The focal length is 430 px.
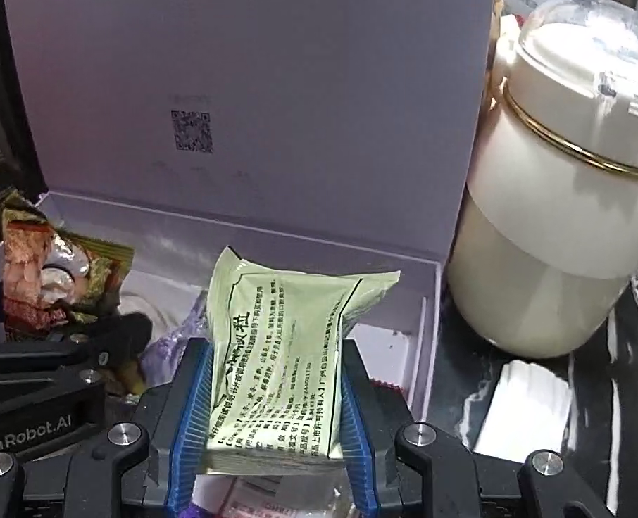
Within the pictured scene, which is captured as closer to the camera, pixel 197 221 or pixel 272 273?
pixel 272 273

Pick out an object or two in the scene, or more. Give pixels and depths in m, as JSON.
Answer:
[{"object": "pale green sachet", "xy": [282, 355], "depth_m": 0.119}, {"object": "box lid", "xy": [239, 3], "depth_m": 0.129}, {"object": "cream kettle", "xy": [570, 193], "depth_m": 0.133}, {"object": "dark marble table", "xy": [598, 461], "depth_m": 0.163}]

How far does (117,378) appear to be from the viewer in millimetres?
157

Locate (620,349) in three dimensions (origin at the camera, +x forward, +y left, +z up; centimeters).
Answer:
(20.4, -17.7, -5.4)

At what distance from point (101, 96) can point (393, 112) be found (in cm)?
12.8

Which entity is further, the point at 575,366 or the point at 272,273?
the point at 575,366

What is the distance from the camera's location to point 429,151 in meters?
0.147

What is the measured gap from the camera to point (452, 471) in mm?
70

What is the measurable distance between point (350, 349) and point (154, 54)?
13.2 centimetres

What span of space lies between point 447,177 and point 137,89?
13.0 centimetres

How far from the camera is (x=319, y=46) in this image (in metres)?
0.133

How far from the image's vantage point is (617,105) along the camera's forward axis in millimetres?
106

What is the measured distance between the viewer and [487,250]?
0.570ft

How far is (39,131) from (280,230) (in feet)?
0.467

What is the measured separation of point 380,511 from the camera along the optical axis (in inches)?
2.60

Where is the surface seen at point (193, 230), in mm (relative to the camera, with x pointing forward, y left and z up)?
(202, 60, 14)

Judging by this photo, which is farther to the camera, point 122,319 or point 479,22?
point 122,319

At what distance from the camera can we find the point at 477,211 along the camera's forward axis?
0.172m
